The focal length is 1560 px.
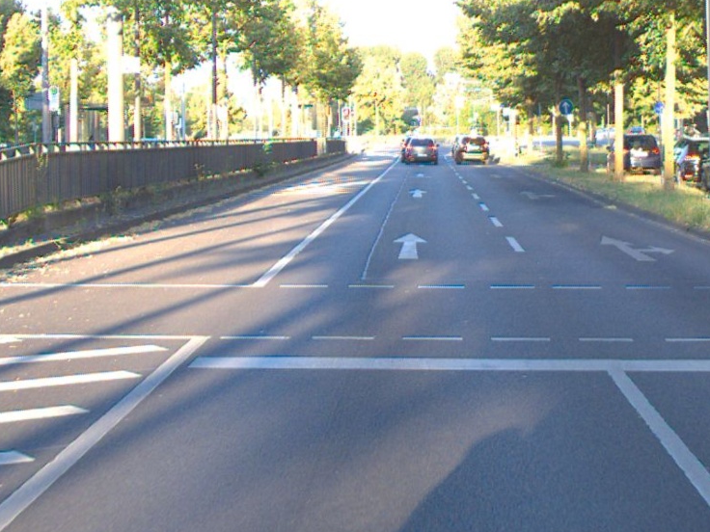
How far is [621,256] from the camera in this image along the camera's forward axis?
1924 cm

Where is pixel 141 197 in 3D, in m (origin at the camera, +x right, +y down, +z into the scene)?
(-3.95, -1.24, 29.18)

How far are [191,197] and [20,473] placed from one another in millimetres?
25566

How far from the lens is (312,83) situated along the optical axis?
76310 millimetres

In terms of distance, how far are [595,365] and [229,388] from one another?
8.23ft

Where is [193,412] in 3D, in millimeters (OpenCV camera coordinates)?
(-873, 751, 8655)

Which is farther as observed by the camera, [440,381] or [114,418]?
[440,381]

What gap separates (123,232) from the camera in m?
24.0

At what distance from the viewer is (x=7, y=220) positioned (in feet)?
67.7

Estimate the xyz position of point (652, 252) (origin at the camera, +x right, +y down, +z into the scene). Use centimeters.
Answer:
(386, -17, 2008)

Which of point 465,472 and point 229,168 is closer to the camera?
point 465,472

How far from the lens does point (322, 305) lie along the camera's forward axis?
14.0 metres

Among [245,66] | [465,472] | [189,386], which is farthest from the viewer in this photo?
[245,66]

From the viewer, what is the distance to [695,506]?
6524mm

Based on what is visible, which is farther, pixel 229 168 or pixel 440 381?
pixel 229 168

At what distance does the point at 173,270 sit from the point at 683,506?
453 inches

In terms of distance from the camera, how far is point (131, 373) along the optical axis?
1012 cm

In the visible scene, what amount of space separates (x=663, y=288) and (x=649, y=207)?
50.9 feet

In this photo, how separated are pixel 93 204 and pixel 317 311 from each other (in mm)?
12231

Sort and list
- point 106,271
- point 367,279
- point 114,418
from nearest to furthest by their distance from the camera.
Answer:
point 114,418 < point 367,279 < point 106,271

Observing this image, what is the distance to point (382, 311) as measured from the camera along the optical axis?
13463mm

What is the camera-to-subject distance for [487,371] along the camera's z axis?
10.1m

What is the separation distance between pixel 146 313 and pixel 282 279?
326 cm
